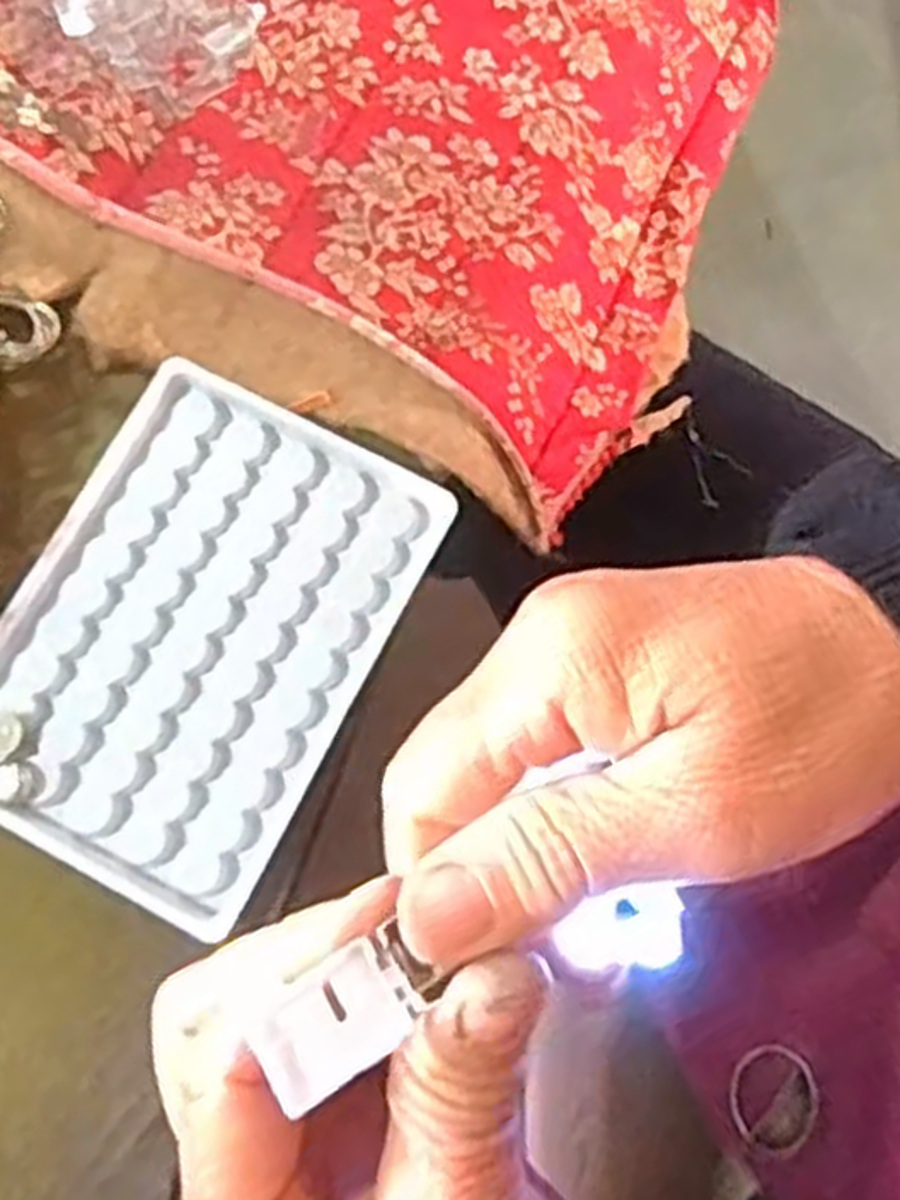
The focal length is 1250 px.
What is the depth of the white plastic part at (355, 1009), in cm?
23.0
